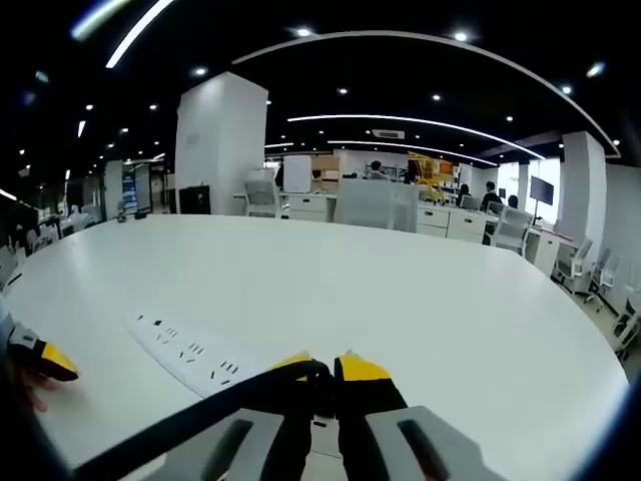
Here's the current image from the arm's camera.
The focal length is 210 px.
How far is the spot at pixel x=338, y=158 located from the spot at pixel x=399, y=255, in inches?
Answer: About 100.7 in.
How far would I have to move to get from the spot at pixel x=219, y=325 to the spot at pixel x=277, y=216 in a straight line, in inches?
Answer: About 84.4 in.
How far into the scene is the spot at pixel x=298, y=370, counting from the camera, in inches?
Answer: About 3.2 in.
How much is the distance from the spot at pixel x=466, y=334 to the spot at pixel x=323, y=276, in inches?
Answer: About 8.8 in.
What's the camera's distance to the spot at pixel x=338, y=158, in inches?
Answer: About 104.1 in.
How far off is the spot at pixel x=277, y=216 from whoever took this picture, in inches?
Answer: About 88.6 in.
